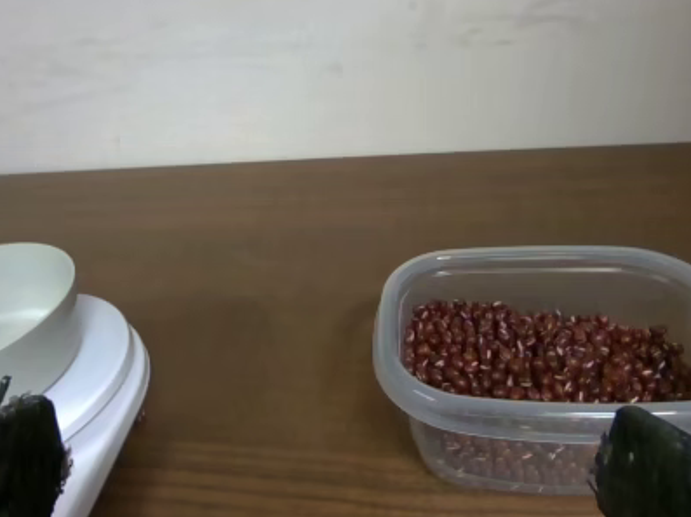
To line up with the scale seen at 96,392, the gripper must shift left.
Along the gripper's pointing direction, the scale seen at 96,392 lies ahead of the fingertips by 162 mm.
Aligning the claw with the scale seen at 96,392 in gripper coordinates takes 129 mm left and 135 mm down.
